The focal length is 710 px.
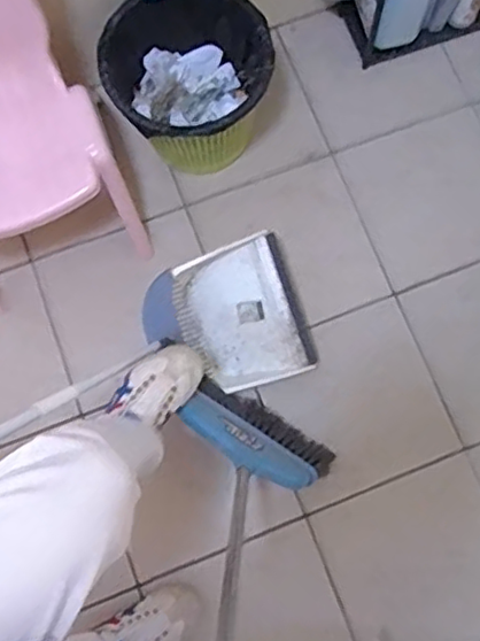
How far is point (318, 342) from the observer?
129.2 cm

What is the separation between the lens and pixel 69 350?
133.2 centimetres

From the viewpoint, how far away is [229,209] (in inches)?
53.53

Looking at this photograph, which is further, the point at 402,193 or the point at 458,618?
the point at 402,193

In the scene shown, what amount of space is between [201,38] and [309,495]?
821 mm

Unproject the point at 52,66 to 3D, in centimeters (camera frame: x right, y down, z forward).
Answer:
(-28.6, -38.9, 108.2)

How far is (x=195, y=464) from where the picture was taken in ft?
3.97

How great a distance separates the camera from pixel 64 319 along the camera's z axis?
4.385ft

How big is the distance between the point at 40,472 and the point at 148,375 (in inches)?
18.25

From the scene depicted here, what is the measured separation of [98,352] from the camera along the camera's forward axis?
133.0cm

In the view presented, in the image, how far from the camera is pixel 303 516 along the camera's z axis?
1219 millimetres

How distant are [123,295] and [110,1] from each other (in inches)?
20.15

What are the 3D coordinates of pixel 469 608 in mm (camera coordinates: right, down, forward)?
(387, 485, 1192)

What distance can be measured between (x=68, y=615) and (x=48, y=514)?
8.4 cm

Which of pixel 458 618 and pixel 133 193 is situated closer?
pixel 458 618

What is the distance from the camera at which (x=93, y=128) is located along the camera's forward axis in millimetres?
1115

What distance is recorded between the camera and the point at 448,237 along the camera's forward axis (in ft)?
4.34

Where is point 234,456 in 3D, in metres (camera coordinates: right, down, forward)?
(-0.008, 0.210, 1.104)

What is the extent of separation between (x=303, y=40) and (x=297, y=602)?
1.05 m

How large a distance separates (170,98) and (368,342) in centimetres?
56.1

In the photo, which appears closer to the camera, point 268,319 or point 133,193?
point 268,319
